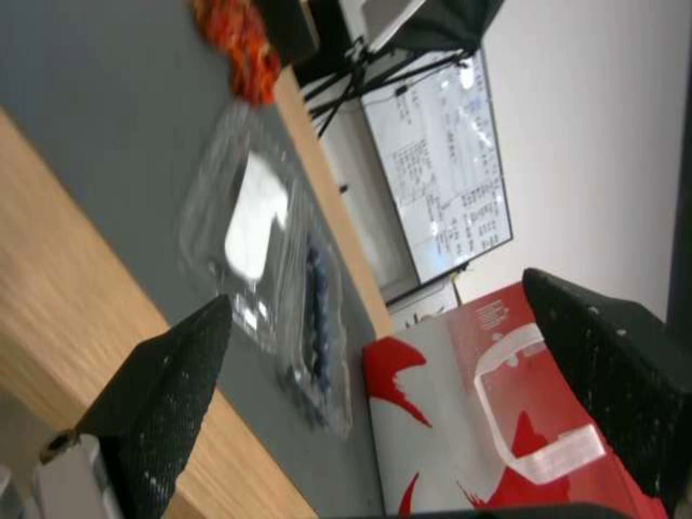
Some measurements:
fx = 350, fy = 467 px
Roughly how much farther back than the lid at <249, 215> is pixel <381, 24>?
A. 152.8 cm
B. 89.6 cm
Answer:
B. 89.6 cm
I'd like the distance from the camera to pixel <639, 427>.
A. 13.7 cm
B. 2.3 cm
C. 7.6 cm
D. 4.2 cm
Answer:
C. 7.6 cm
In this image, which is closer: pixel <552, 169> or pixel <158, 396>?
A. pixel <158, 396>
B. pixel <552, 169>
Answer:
A. pixel <158, 396>
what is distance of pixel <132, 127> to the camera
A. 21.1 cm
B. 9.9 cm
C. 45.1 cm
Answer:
A. 21.1 cm
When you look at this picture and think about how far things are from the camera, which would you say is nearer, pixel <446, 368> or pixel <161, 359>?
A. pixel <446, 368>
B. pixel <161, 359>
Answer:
B. pixel <161, 359>
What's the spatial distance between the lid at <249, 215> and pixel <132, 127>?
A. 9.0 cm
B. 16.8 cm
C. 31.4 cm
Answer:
A. 9.0 cm
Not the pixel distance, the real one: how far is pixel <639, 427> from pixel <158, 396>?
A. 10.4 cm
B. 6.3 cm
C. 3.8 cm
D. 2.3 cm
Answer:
A. 10.4 cm
